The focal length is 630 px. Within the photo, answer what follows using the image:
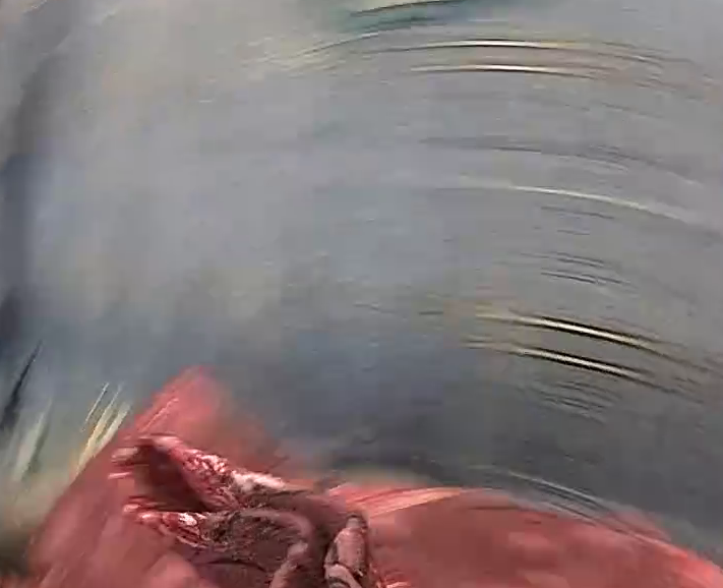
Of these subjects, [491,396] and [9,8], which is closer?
[491,396]

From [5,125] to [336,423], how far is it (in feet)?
1.384

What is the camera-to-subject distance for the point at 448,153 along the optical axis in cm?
34.9

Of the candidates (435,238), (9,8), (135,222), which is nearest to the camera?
(435,238)

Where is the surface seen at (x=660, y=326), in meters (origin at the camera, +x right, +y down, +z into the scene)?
(0.154, 0.009, 0.301)

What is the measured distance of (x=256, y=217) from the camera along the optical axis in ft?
1.304

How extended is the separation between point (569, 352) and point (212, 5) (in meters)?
0.342

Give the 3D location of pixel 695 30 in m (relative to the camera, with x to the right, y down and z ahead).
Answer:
(0.176, -0.157, 0.289)

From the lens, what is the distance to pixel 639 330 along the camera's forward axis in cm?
30.5

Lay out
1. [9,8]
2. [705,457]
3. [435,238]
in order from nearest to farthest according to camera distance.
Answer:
1. [705,457]
2. [435,238]
3. [9,8]

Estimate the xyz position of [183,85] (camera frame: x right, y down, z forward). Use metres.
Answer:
(-0.124, -0.156, 0.426)

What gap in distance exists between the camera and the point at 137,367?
1.424 feet

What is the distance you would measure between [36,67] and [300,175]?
313 mm

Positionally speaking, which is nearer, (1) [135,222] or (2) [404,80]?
(2) [404,80]

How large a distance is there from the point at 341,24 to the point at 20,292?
1.111 feet

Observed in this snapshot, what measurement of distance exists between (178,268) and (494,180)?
217 millimetres

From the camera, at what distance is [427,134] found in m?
0.354

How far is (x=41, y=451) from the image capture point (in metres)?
0.424

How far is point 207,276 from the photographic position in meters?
0.411

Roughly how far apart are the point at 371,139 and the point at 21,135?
336 millimetres

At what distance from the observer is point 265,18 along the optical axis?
40.1 centimetres

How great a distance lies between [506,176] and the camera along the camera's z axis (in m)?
0.336
